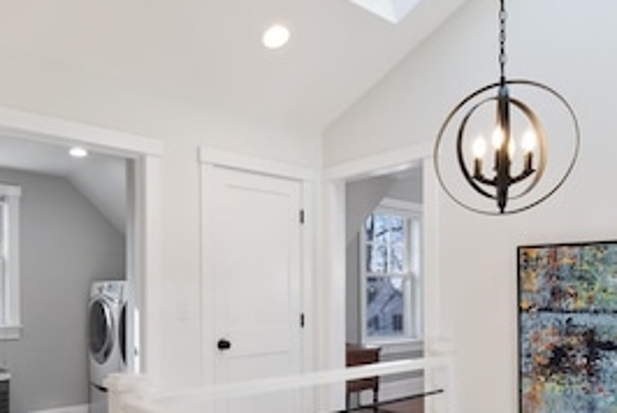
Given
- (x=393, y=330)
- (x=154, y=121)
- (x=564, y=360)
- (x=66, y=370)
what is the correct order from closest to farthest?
(x=564, y=360) < (x=154, y=121) < (x=66, y=370) < (x=393, y=330)

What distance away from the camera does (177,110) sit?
11.0 feet

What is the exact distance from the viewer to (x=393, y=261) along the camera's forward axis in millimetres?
6413

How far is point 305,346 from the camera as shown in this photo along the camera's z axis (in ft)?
12.5

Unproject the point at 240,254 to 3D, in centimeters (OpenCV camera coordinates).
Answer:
(-44, 32, 353)

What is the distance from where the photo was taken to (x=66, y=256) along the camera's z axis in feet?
17.3

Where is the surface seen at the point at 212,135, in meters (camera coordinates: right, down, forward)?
(-0.60, -0.39, 3.49)

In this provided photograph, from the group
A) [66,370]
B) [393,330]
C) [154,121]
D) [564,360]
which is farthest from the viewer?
[393,330]

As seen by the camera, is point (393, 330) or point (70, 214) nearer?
point (70, 214)

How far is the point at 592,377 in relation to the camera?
2648 mm

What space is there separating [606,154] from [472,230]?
72cm

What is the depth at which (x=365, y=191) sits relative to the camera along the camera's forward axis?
17.8 ft

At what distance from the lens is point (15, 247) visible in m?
4.94

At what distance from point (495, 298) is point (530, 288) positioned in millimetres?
202

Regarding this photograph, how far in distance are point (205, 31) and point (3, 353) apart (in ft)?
11.6

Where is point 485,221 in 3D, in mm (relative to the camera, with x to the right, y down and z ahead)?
(943, 114, 3155)

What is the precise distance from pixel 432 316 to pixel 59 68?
7.87 feet

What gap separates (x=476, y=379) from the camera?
305 cm

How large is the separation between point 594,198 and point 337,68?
163cm

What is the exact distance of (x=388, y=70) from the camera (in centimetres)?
374

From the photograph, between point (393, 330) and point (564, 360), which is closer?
point (564, 360)

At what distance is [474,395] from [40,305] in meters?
3.98

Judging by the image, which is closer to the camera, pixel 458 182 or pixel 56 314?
pixel 458 182
